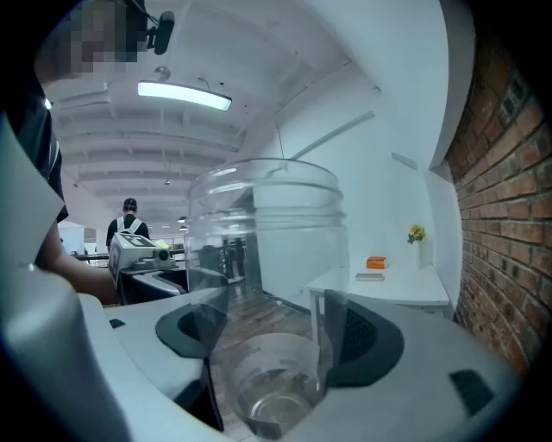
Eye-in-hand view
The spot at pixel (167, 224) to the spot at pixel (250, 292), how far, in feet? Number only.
22.6

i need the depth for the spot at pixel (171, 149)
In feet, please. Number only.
8.4

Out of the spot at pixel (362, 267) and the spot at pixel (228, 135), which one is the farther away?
spot at pixel (228, 135)

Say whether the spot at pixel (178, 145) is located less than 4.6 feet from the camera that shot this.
Nope

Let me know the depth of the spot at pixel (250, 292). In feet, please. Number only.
0.2

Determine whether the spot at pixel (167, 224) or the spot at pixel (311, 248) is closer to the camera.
spot at pixel (311, 248)

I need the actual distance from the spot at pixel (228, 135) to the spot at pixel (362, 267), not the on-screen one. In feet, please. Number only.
10.8

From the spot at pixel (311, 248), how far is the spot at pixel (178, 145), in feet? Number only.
12.7

